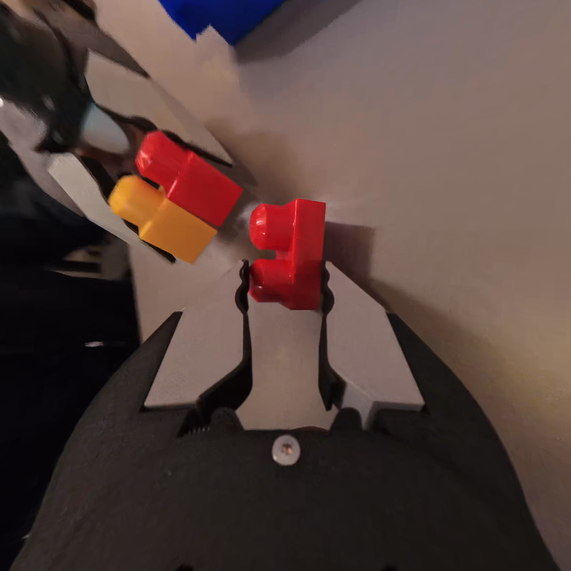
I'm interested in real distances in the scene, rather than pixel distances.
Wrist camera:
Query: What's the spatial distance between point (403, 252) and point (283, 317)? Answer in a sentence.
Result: They're about 3.9 in apart.
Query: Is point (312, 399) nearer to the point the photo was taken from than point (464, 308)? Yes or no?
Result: No.
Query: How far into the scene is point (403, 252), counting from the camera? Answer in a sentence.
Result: I'd say 5.8 in.
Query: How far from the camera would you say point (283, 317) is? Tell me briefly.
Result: Somewhere near 7.6 in.
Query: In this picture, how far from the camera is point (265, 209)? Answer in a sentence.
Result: I'd estimate 5.3 in.
